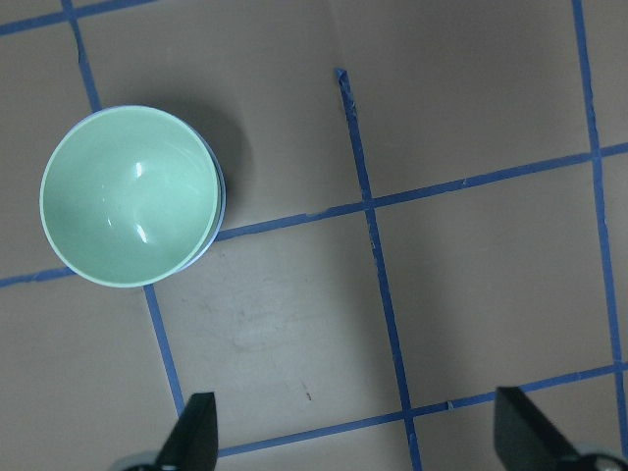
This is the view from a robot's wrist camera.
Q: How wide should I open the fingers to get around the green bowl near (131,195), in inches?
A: approx. 6 inches
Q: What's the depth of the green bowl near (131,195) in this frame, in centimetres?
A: approx. 44 centimetres
